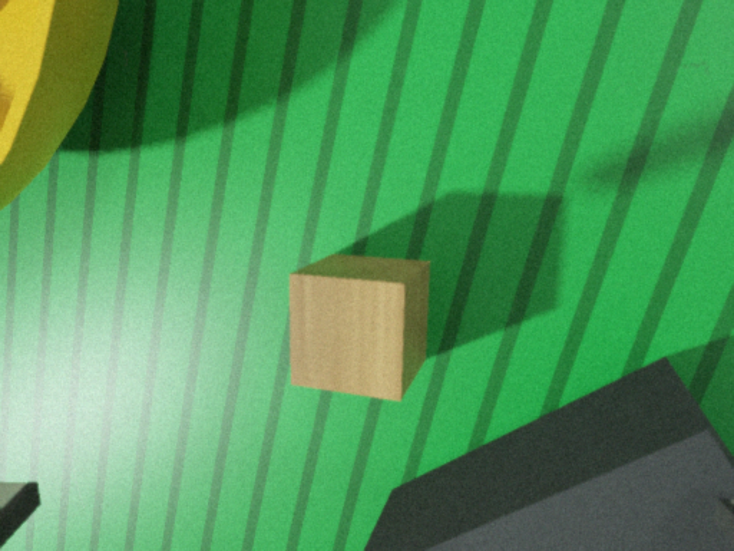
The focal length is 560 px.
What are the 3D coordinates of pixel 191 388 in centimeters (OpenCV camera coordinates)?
(-5.3, 3.4, 16.8)

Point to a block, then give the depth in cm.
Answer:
(359, 325), 11.9 cm

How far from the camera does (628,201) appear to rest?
4.80 inches

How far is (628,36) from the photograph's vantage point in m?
0.116

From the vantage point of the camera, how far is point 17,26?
15.6 centimetres

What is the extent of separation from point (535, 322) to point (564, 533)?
0.047 meters

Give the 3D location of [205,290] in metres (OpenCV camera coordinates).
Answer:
(-0.046, 0.004, 0.160)

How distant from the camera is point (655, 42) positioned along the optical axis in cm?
11.5

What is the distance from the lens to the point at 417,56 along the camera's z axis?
0.424 feet

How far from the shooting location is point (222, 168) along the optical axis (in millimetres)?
150

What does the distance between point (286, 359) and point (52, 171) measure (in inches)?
3.56

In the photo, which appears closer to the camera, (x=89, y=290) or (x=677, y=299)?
(x=677, y=299)

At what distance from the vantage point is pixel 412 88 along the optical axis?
0.131 meters

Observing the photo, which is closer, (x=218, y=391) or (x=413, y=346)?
(x=413, y=346)

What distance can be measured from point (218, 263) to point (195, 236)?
0.033 feet

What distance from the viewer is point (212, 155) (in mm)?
150

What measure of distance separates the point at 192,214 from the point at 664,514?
130 mm
